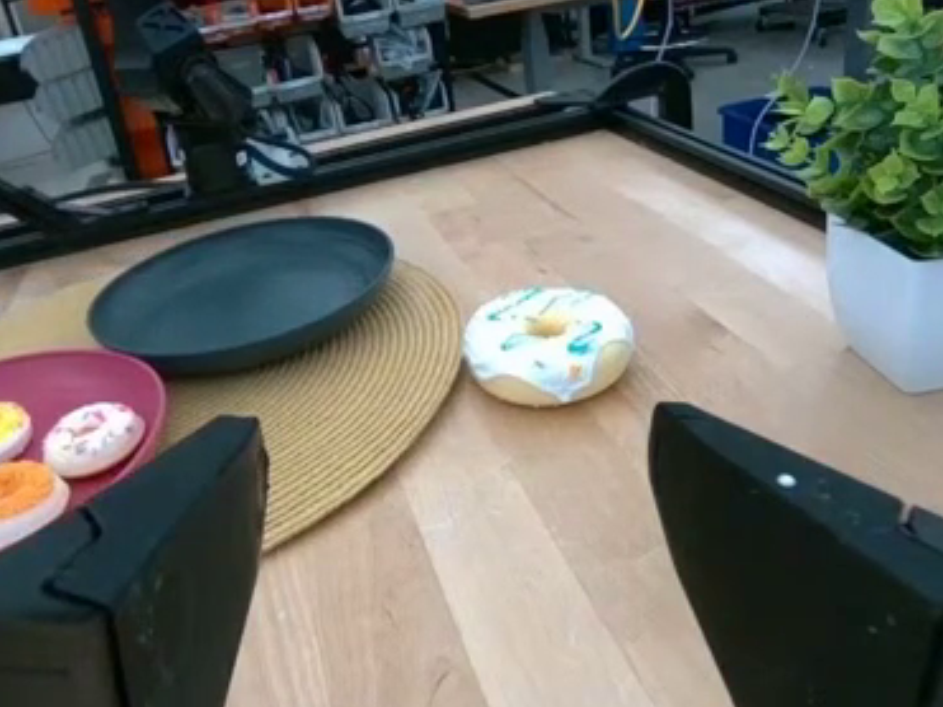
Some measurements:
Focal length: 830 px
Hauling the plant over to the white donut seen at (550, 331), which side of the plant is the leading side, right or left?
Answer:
Left
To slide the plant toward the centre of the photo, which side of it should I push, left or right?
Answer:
Right
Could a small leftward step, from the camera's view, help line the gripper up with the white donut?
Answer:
No
